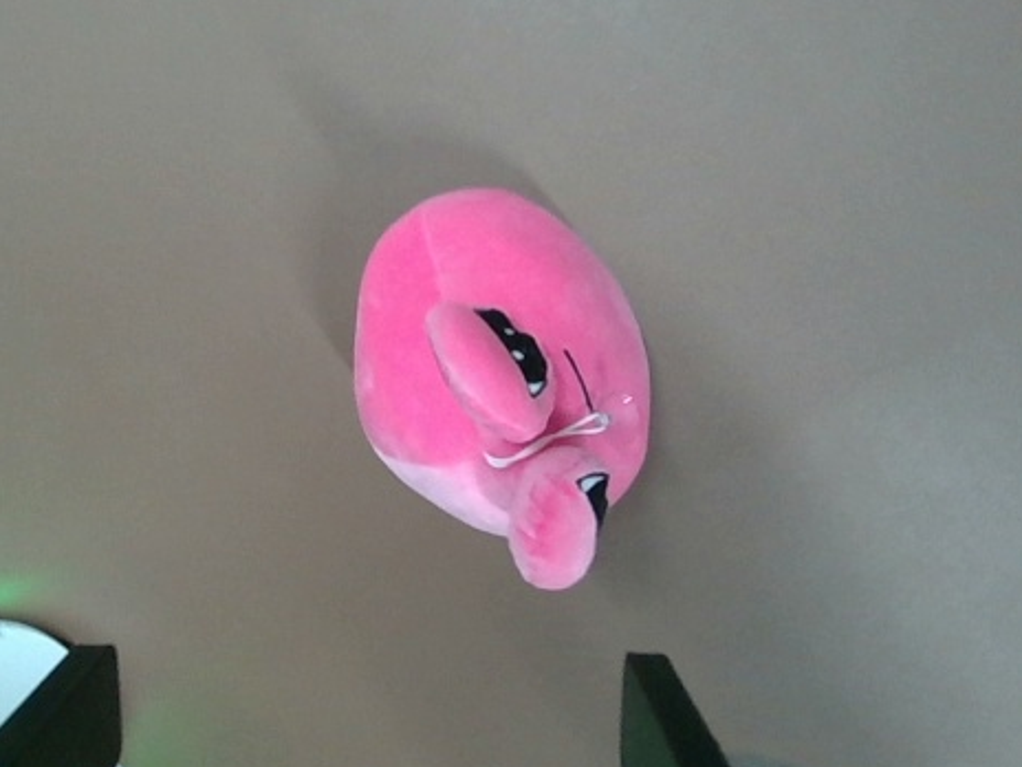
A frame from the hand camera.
If the ear seen at column 558, row 505 and the pink toy seen at column 498, row 344 were moved into a crowded drawer, which would need the smaller clear patch, the pink toy seen at column 498, row 344 or the ear seen at column 558, row 505?
The ear.
Which would take more copies to span the length of a table: the pink toy seen at column 498, row 344 or the ear seen at column 558, row 505?
The ear.
When a scanner sweeps this picture from top to bottom, does it reach the pink toy seen at column 498, row 344 later than the ear seen at column 558, row 505?
No.
